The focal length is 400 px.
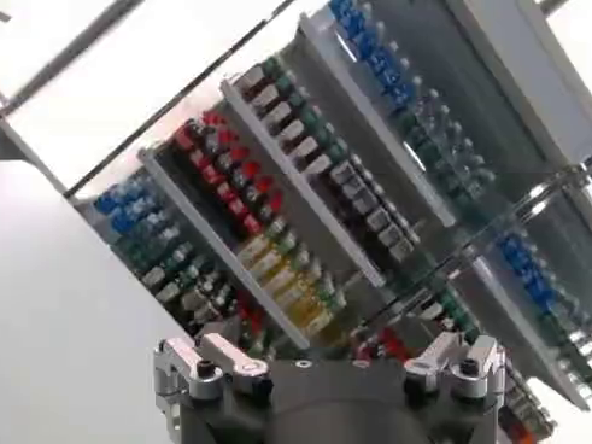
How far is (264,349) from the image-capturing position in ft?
4.942

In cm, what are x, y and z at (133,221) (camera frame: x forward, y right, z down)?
(136.1, -55.4, -0.1)

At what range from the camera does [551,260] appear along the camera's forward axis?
5.208 ft

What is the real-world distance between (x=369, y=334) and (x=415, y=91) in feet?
2.847

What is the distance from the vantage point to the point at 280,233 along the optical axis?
145.0 cm

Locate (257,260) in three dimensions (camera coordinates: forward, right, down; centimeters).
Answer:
(142.3, -13.7, 13.6)

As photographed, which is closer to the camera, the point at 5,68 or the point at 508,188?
the point at 508,188

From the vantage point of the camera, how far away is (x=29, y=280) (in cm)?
44.1

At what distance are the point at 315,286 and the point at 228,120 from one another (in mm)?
769

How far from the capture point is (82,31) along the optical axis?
1.853m

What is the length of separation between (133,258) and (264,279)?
46.1cm

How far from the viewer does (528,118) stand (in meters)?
1.329

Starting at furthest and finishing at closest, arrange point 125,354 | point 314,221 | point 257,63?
1. point 314,221
2. point 257,63
3. point 125,354

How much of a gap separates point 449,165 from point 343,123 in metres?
0.458

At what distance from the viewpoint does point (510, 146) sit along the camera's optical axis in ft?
4.801

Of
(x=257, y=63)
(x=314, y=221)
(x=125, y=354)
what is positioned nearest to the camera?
(x=125, y=354)

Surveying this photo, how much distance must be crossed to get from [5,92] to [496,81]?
7.045 ft

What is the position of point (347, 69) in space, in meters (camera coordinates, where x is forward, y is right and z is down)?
(1.396, 0.182, -0.534)

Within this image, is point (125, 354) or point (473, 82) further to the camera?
point (473, 82)

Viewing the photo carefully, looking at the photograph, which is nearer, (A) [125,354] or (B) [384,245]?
(A) [125,354]

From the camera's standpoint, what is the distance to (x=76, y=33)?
6.125 ft

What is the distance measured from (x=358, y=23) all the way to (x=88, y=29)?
1.280m

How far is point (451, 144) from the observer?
4.750 feet
